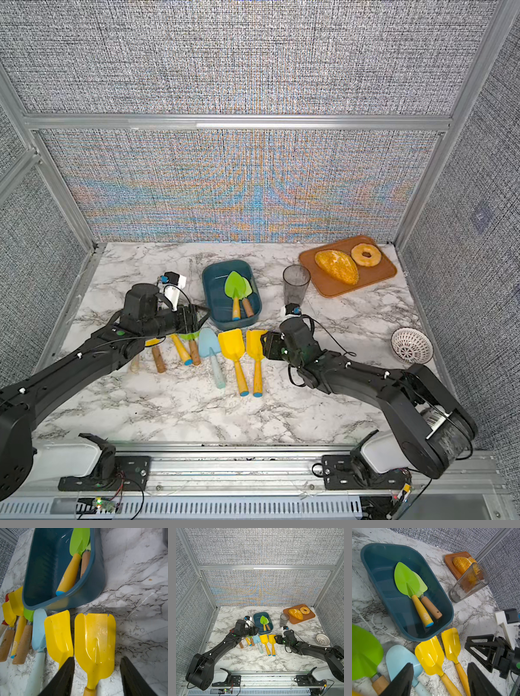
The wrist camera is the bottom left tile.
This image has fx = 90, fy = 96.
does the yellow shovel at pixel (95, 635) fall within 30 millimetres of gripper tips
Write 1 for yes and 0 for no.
0

